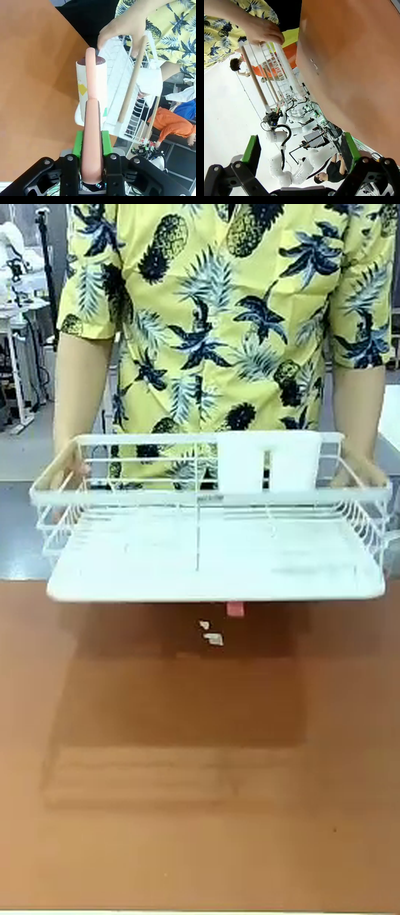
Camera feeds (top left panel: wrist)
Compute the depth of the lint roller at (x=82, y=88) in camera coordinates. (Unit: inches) around 7.8 inches
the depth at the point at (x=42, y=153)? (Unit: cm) around 50.8 centimetres
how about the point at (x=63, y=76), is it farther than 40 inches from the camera no
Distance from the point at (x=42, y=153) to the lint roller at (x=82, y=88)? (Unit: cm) around 42.6 centimetres
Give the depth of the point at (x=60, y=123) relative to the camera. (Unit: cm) around 55.3 centimetres
